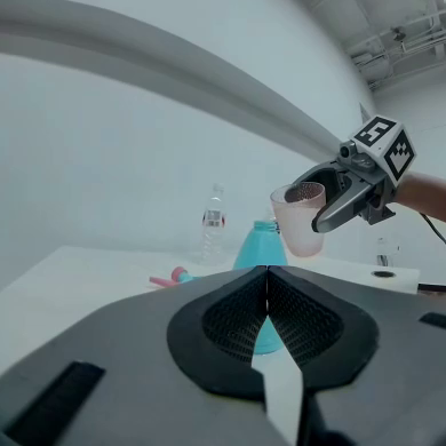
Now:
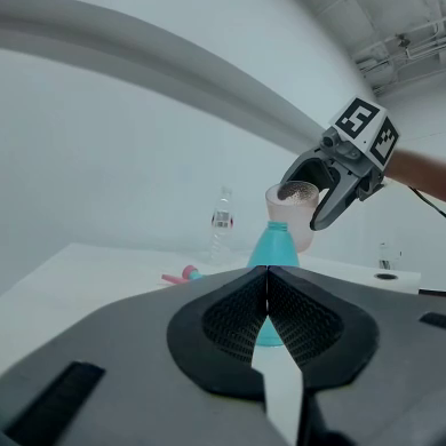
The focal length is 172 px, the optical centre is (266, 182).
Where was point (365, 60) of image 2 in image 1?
[360, 54]
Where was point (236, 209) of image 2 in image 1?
[228, 208]
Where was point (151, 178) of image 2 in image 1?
[142, 178]
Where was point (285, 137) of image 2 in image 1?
[281, 134]
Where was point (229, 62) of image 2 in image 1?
[220, 57]
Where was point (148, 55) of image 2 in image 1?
[137, 52]
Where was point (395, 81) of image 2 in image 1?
[390, 76]
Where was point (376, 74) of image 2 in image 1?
[372, 69]
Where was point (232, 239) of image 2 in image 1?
[224, 239]
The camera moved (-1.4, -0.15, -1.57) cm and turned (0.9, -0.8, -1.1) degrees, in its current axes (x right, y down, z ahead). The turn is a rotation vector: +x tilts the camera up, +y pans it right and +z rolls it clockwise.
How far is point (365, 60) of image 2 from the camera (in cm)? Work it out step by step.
Match in image 1: (360, 54)
Lens distortion: too large to triangulate
Depth ≈ 185.9 cm
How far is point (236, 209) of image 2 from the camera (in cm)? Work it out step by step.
Match in image 1: (228, 208)
Lens distortion: small
With the camera's turn undone = (228, 208) rotated by (-0.9, 0.8, 1.1) degrees = (230, 210)
Disparity in x = 230 − 236 = -6 px, too small to triangulate
Depth ≈ 73.7 cm
